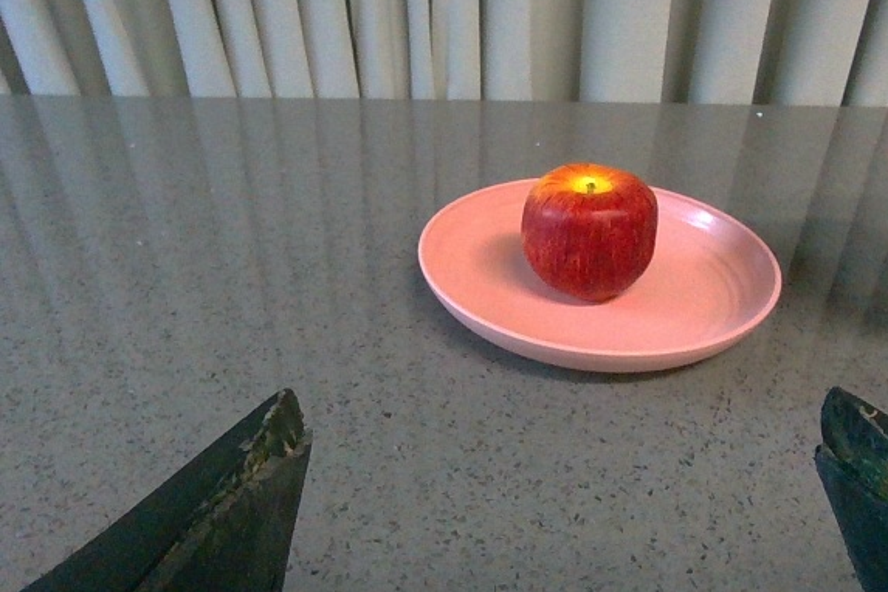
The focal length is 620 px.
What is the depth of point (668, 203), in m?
0.408
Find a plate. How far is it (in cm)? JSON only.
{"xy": [710, 282], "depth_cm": 35.1}
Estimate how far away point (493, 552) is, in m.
0.207
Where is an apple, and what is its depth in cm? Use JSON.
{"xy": [591, 213], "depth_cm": 29.9}
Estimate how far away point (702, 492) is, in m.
0.231
